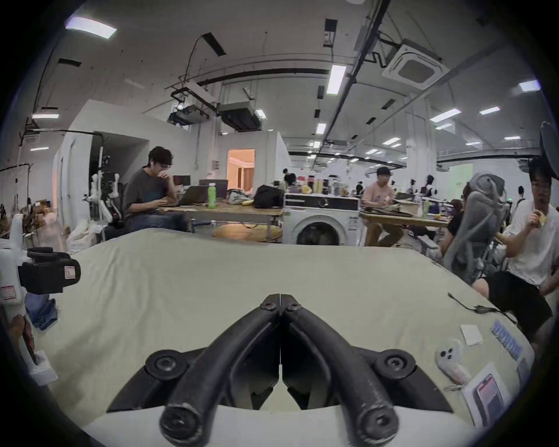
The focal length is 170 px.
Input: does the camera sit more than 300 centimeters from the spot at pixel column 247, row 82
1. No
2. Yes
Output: 2
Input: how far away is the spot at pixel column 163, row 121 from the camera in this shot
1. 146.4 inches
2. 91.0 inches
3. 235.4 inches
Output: 1
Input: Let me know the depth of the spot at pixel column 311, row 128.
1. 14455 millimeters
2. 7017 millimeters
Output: 2
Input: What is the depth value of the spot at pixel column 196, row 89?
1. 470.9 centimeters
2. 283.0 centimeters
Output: 2
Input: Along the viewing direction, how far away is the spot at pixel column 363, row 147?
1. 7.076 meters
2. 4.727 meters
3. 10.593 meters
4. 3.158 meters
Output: 1
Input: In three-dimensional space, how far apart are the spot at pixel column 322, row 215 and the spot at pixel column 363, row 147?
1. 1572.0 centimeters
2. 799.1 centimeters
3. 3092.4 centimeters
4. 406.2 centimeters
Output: 2
